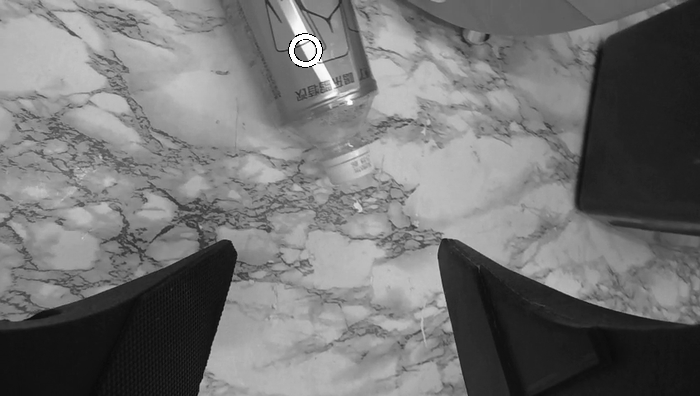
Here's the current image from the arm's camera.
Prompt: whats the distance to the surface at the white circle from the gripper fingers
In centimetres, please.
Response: roughly 10.2 centimetres

